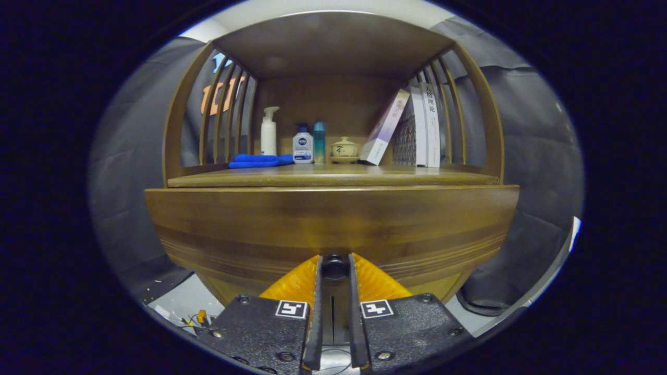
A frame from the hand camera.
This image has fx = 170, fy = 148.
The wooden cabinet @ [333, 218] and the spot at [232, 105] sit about 437 mm from each other.
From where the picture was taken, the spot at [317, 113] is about 473 mm away.
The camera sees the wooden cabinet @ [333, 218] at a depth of 138 mm.
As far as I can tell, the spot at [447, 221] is 141 mm from the camera.
